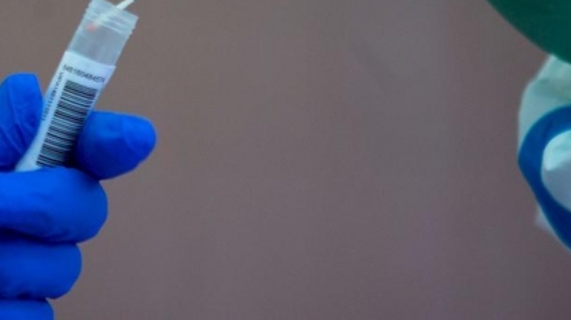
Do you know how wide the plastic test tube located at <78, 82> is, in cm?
I'd say 1.6cm.
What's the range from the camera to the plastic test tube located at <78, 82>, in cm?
34.7cm from the camera.
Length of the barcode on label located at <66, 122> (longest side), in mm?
around 30mm
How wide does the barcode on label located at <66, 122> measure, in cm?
Roughly 1.0cm.
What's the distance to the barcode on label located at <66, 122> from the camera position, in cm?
It's roughly 35.5cm from the lens.
